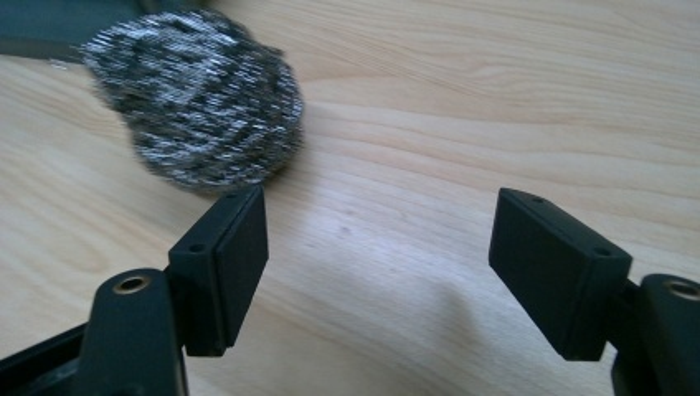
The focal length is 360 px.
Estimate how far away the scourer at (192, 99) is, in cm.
12.1
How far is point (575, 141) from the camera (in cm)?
15.9
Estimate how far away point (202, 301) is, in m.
0.067
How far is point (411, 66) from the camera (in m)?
0.182
